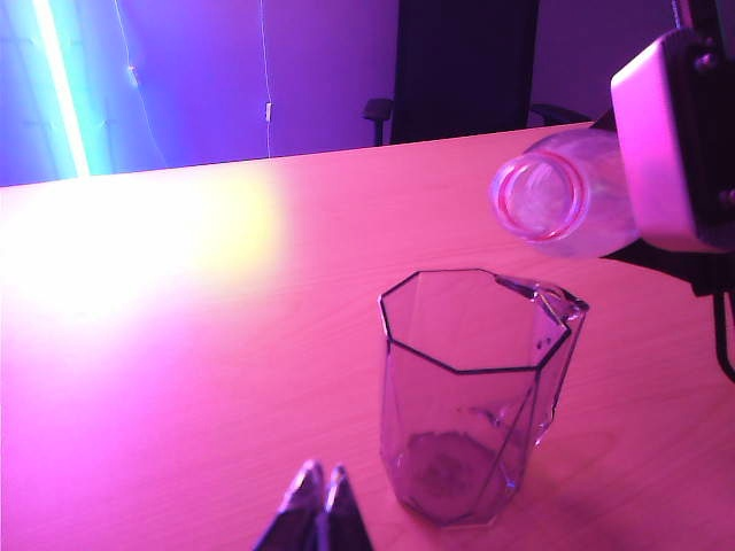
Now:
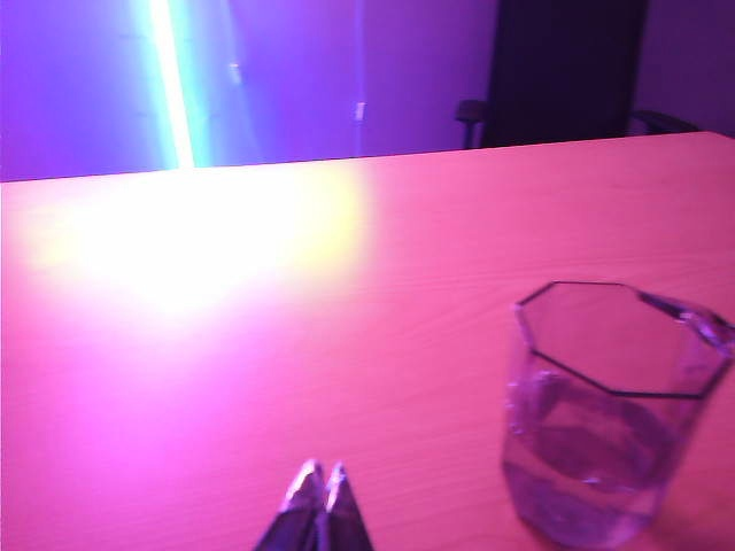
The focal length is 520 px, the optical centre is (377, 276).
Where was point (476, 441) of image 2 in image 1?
[364, 432]
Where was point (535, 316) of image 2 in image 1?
[396, 306]
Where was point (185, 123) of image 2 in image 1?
[79, 130]
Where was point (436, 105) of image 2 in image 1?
[345, 104]
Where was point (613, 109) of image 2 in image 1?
[512, 104]
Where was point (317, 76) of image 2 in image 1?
[220, 77]
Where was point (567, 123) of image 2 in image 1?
[471, 118]
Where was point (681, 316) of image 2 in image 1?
[533, 295]
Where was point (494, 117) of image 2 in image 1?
[401, 115]
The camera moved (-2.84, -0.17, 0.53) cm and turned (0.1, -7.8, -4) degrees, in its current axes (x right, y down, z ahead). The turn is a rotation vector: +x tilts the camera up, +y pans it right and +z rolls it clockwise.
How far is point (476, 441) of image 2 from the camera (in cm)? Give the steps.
Match in image 1: (364, 432)
Lens distortion: small
With the camera's turn undone = (364, 432) rotated by (-0.1, 7.8, 4) degrees = (424, 435)
Shift in x = 424 − 476 = -52 px
Pixels from centre = 424 − 377 = 47 px
Depth = (focal length × move right − pixels from centre × move ahead) ÷ shift = (520 × (-2.84) − 47 × 0.53) ÷ (-52) = (-1476.8 − 24.91) ÷ (-52) = -1501.71 ÷ (-52) = 28.9 cm
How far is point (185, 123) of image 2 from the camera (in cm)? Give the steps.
Match in image 1: (79, 130)
Lens distortion: small
With the camera's turn undone = (79, 130) rotated by (-0.1, 7.8, 4) degrees = (177, 123)
Shift in x = 177 − 185 = -8 px, too small to triangulate
Estimated depth ≈ 174.0 cm
